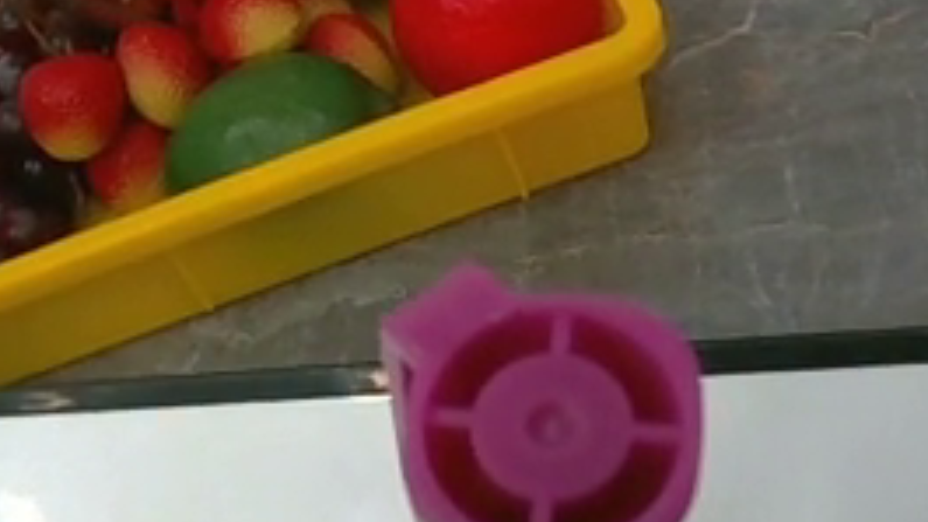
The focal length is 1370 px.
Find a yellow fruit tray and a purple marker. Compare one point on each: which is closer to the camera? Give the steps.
Yellow fruit tray: at (425, 166), depth ~ 47.4 cm
Purple marker: at (548, 408), depth ~ 6.0 cm
Compare the depths: 6.0 < 47.4
Closer: purple marker
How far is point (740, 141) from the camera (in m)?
0.496
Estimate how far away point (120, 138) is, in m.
0.525
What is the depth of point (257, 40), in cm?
50.4
